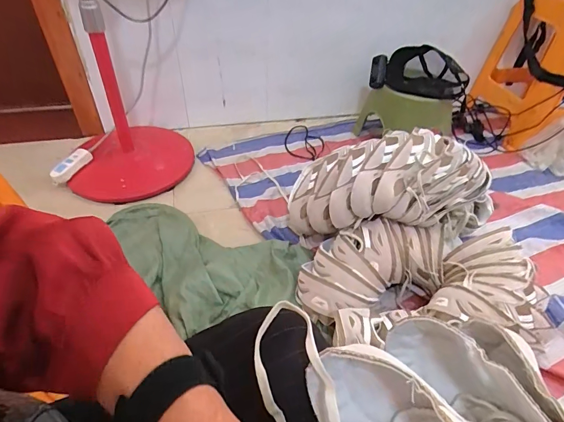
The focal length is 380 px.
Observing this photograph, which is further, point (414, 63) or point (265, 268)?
point (414, 63)

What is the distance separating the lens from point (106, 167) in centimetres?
133.1

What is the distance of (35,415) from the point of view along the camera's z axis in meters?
0.269

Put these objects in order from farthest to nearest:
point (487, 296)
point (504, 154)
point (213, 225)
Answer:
point (504, 154)
point (213, 225)
point (487, 296)

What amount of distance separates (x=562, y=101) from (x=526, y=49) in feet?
0.925

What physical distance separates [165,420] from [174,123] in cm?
162.4

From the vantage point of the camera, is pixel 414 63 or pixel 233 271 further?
pixel 414 63

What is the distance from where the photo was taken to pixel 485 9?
139.6 centimetres

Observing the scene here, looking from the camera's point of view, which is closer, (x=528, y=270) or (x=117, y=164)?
(x=528, y=270)

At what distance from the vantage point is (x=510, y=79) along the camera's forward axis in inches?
61.71

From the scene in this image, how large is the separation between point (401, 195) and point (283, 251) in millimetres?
297

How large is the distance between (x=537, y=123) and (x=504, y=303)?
89.0cm

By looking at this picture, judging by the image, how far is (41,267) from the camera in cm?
21.2

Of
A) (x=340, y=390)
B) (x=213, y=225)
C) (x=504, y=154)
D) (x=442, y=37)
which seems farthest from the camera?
(x=442, y=37)

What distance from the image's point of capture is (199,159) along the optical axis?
54.24 inches

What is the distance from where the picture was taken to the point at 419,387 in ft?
0.775

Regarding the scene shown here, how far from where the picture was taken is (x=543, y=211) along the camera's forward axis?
1106 millimetres

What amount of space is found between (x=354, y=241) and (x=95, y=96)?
1269 mm

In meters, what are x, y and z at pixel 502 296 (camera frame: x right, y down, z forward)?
(0.404, 0.157, 0.691)

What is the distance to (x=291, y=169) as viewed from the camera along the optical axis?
52.83 inches

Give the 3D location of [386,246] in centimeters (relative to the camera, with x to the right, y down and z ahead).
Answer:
(22.3, 7.6, 80.1)

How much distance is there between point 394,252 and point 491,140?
0.919 metres

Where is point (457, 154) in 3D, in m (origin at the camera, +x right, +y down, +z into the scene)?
(0.367, -0.120, 0.789)
